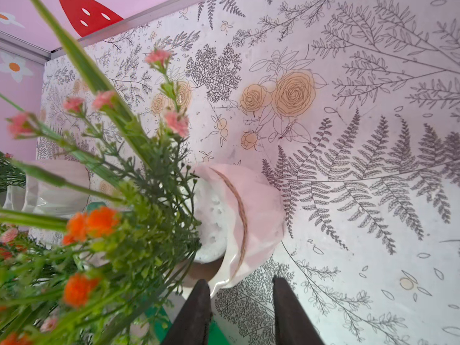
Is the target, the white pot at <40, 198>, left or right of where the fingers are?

left

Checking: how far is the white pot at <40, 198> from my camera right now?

318 millimeters

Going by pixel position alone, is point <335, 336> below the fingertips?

yes

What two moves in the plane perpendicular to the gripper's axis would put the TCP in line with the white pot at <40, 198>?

left by 308 millimeters and down by 86 millimeters

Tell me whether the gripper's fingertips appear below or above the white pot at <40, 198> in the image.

below

